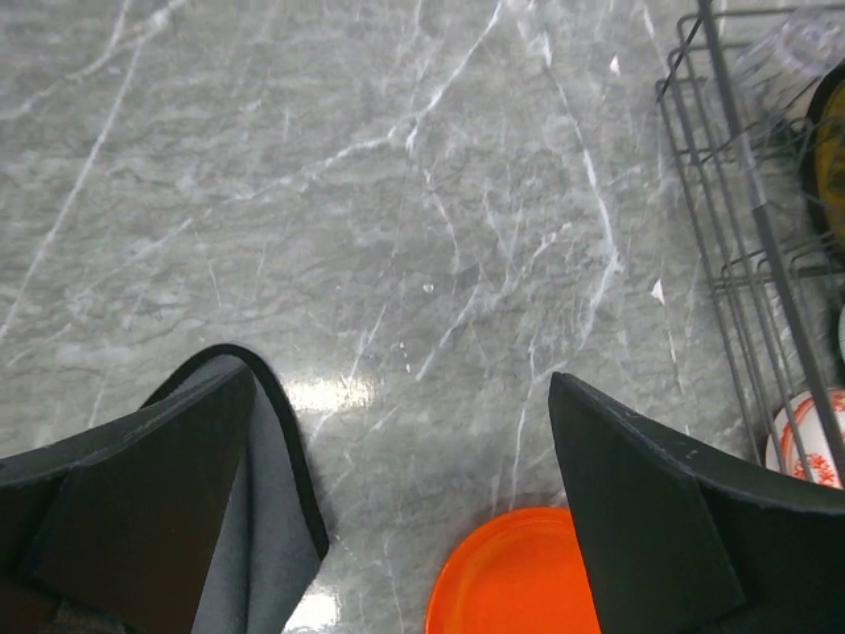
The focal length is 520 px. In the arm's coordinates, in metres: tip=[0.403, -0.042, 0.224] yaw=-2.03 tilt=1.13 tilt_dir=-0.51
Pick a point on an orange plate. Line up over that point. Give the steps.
Orange plate: at (515, 577)
Where the gripper would land: (378, 421)
Error right in the picture ~ 0.093 m
Error up in the picture ~ -0.099 m
Picture right, in the arm's axes = (cos(yaw), sin(yaw)) = (cos(-2.03), sin(-2.03)) = (-0.443, -0.896)
Picture up, in the arm's axes = (-sin(yaw), cos(yaw)) = (0.896, -0.443)
Move = error right * picture right + error up * picture up = 0.093 * (-0.443, -0.896) + (-0.099) * (0.896, -0.443) = (-0.130, -0.039) m
Target = tip + move = (0.403, -0.042) + (-0.130, -0.039) = (0.273, -0.081) m
Distance to move = sqrt((-0.130)**2 + (-0.039)**2) = 0.136 m
Already lined up (within 0.02 m)? 0.136 >= 0.02, so no
